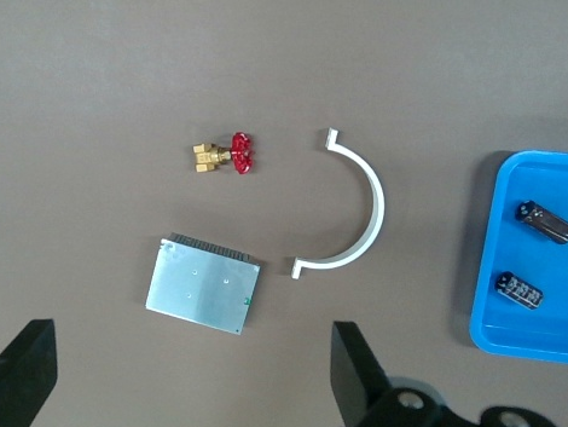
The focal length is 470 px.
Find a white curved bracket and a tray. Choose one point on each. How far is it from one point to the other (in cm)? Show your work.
White curved bracket: at (352, 254), depth ≈ 59.5 cm
Tray: at (563, 330), depth ≈ 60.6 cm
Offset across the image ≈ 29.9 cm
Depth offset = 60.6 - 59.5 = 1.1 cm
Straight-line distance = sqrt(offset across the image^2 + depth offset^2) = sqrt(29.9^2 + 1.1^2) = 29.9 cm
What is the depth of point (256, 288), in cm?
63.6
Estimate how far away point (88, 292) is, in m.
0.655
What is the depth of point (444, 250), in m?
0.610
